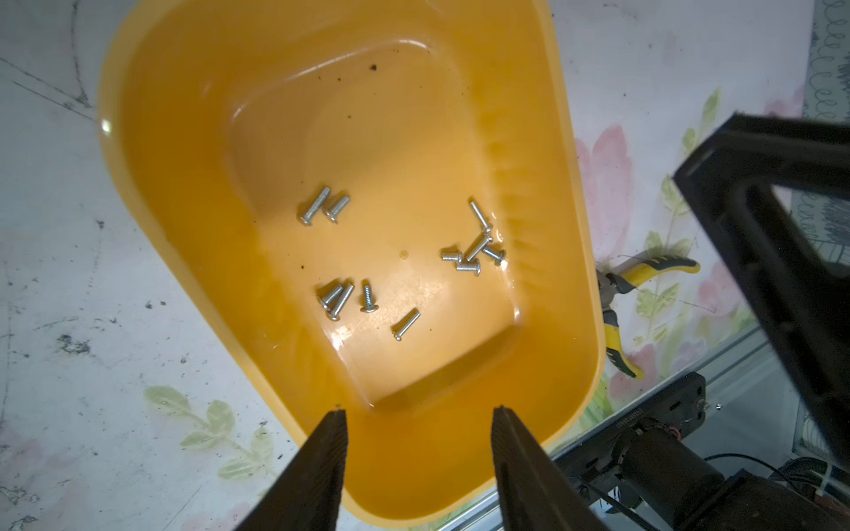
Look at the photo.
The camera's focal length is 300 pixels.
**Question:** In image terms, is the screw near (308, 214) left of the end effector?
Options: Yes | No
**Answer:** Yes

**Question:** Robot, how far up or down in your own frame do you need to shift to line up with the screw near (308, 214)?
Options: down by 3.5 cm | up by 3.5 cm
**Answer:** up by 3.5 cm

**Question:** Question for the scene: gripper goes 5 cm ahead in its facing direction — is the screw near (308, 214) still beyond it?
Options: No | Yes
**Answer:** Yes

